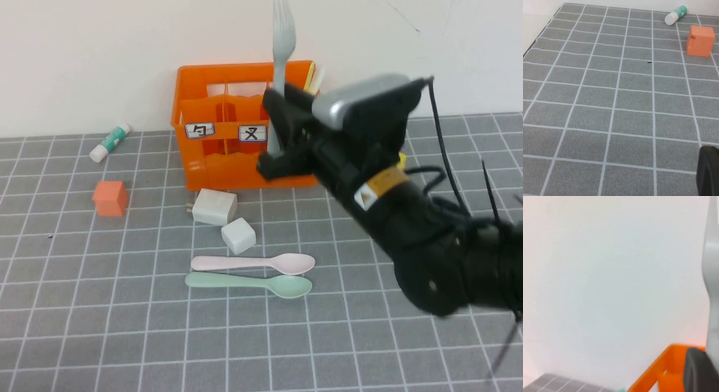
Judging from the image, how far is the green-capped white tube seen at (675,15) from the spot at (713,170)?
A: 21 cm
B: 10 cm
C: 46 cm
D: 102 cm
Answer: C
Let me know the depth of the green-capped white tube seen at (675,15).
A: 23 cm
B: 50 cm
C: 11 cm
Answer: B
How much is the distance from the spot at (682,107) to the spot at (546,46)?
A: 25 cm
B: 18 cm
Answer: A
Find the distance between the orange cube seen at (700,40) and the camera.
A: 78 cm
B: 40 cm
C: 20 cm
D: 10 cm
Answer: B
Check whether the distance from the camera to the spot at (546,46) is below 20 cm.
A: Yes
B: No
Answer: B
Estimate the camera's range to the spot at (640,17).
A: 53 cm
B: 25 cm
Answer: A
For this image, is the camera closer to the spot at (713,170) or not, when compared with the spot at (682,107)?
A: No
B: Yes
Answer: B
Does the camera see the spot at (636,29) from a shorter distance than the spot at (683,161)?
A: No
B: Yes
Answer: A
